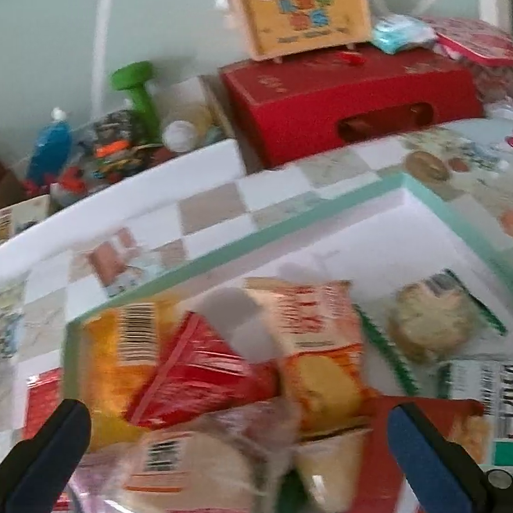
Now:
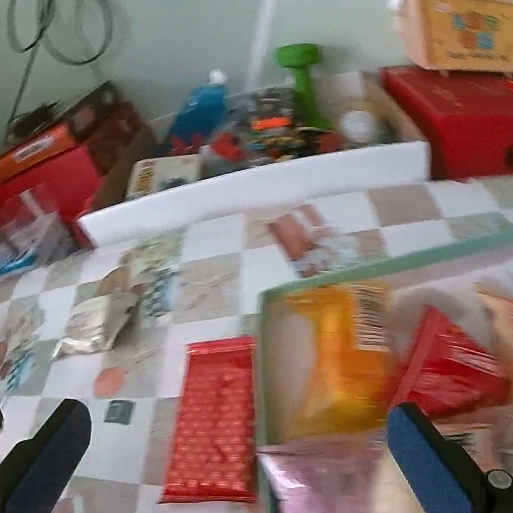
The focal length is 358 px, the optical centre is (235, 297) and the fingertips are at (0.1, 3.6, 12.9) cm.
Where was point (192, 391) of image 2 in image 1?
[31, 420]
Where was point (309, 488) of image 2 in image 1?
[91, 495]
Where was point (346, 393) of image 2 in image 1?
[113, 408]
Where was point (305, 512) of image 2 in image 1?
out of view
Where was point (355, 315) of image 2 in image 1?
[120, 334]
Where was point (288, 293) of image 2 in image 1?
[86, 321]
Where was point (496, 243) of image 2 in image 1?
[293, 226]
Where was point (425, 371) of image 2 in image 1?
[168, 380]
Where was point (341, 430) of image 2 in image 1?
[116, 441]
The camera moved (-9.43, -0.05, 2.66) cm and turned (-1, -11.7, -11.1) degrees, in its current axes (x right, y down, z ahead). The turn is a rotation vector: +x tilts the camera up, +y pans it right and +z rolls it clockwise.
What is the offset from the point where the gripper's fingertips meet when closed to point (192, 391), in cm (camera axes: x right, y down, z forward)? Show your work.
In image 1: (31, 420)
Lens distortion: too large to triangulate
Depth by eye ≈ 23.7 cm
Right of the camera ≈ -2.9 cm
Down from the camera ≈ 6.4 cm
From the fingertips = (right, down, depth) - fingertips = (-2.9, 6.4, 23.7) - (0.1, 3.6, 12.9) = (-3.0, 2.8, 10.8) cm
Between the fingers? no
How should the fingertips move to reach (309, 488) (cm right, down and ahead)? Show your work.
In image 1: (91, 495)
Lens distortion: too large to triangulate
Depth by eye ≈ 14.5 cm
Right of the camera ≈ 3.4 cm
Down from the camera ≈ 8.8 cm
From the fingertips = (right, down, depth) - fingertips = (3.4, 8.8, 14.5) - (0.1, 3.6, 12.9) = (3.3, 5.2, 1.6) cm
Between the fingers? no
